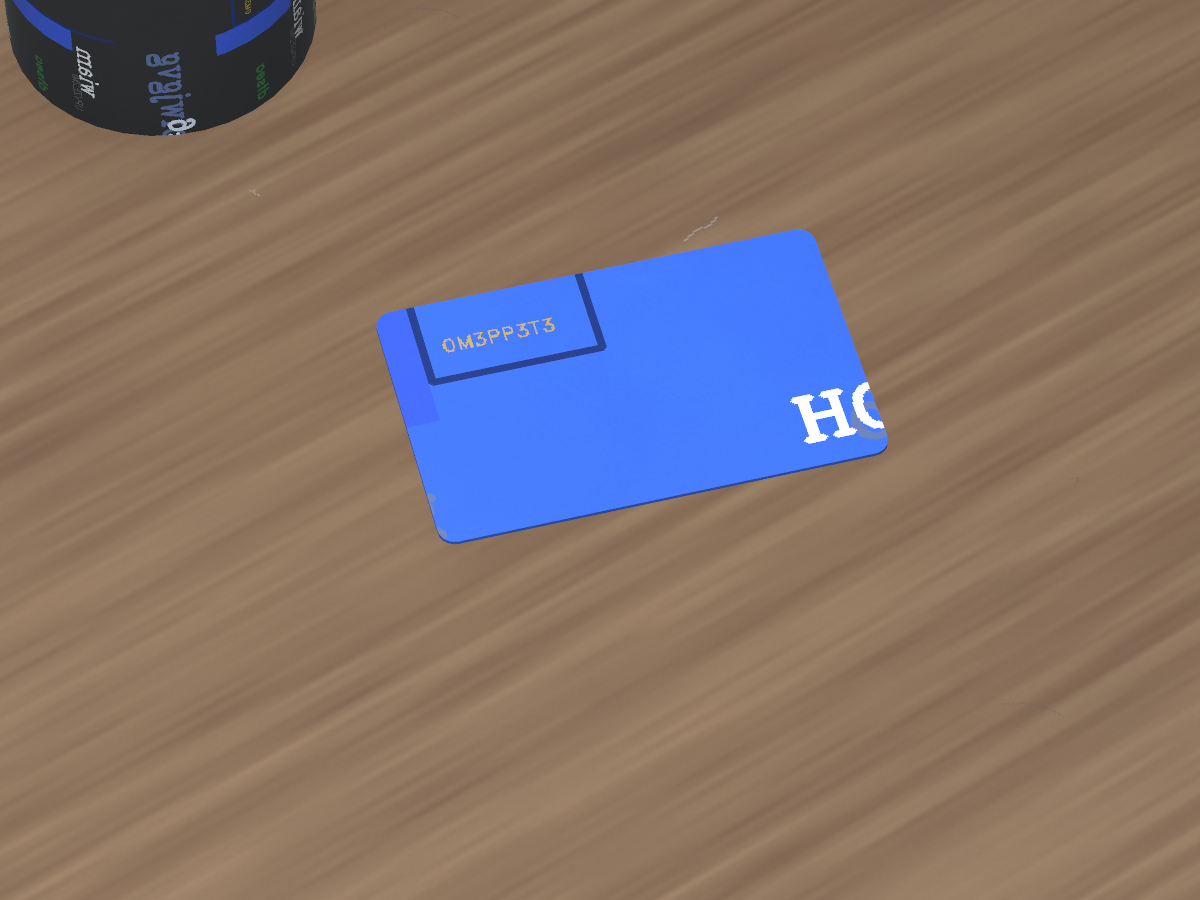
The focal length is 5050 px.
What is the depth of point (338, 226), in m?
0.965
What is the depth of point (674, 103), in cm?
98.4
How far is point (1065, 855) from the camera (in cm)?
88.7
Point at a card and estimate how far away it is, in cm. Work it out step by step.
Location: (629, 386)
Edges: (407, 431), (850, 337)
Size in pixels = √((850 − 407)² + (431 − 337)²) = 453 px
Physical size ≈ 8.6 cm
Depth = focal length × physical size / size in pixels = 5050 × 8.6 / 453 = 95.9 cm
